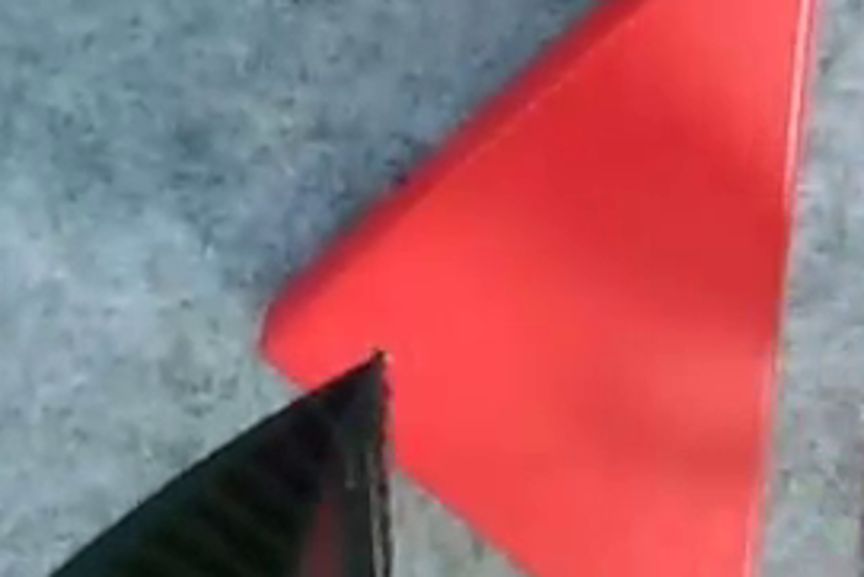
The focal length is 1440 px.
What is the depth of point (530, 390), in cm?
13.4
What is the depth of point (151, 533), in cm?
10.1
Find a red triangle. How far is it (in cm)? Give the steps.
Location: (569, 285)
Edge pixels: (353, 230), (784, 277)
Size in pixels = sqrt((784 - 353)**2 + (277 - 230)**2) = 434 px
Actual size ~ 3.9 cm
Depth = focal length * actual size / size in pixels = 1440 * 3.9 / 434 = 12.9 cm
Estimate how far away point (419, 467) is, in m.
0.138
